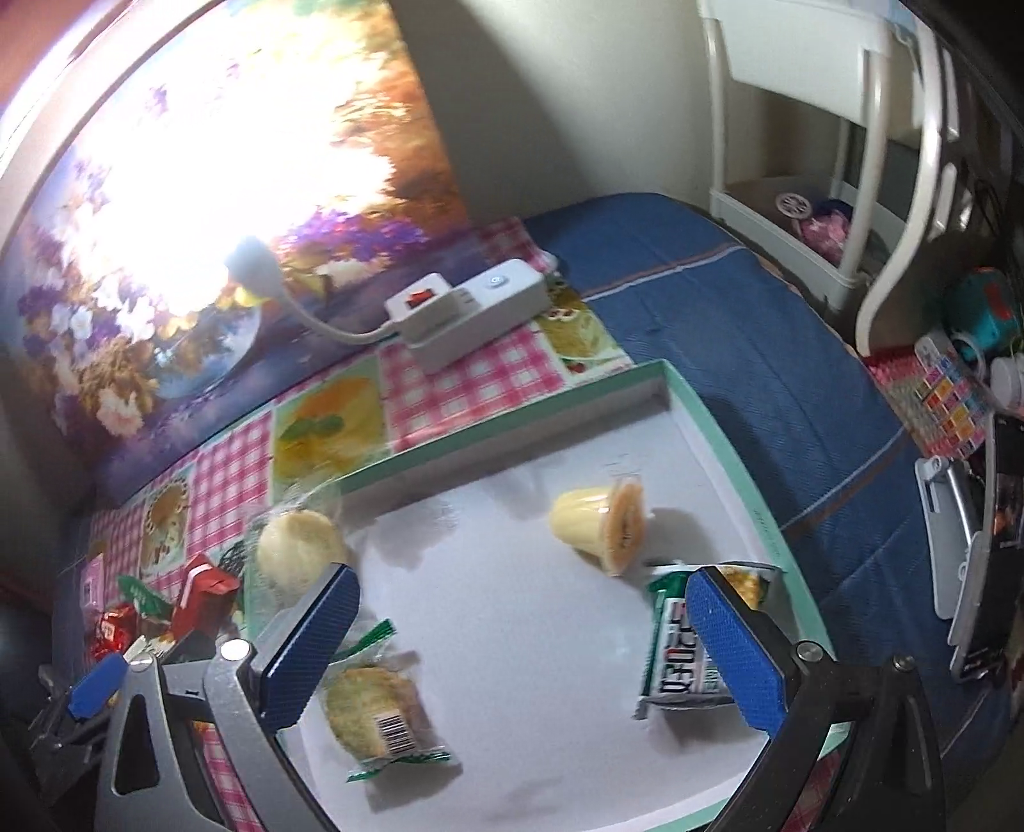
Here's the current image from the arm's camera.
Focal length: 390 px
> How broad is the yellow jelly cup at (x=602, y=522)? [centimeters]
Something like 4.4 centimeters.
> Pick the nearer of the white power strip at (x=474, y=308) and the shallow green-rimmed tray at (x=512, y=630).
I'd say the shallow green-rimmed tray.
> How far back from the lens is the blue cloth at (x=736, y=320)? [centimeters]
Approximately 25.7 centimeters.
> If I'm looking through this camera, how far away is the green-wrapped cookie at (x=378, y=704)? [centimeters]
Depth: 15.7 centimeters.
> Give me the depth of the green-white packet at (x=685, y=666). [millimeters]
About 136 millimeters from the camera.
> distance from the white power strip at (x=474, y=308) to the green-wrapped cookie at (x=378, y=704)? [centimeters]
They're about 26.4 centimeters apart.
